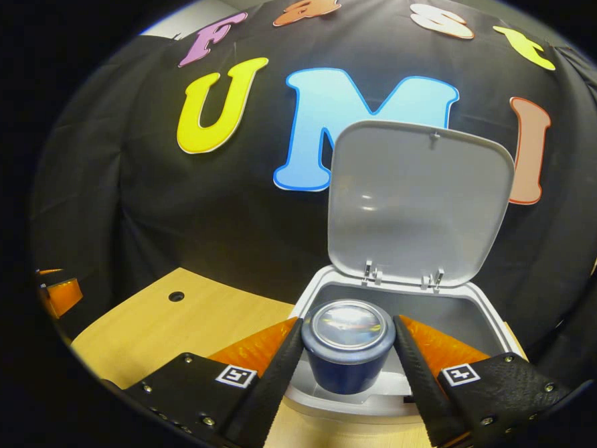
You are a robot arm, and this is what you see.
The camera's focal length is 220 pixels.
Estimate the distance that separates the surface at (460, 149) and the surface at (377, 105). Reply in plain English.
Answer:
Around 23.3cm.
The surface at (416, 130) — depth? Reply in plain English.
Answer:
It's 14.8cm away.
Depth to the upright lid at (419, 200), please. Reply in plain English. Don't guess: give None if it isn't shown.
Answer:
Roughly 17.6cm.
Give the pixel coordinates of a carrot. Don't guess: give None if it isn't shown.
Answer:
None
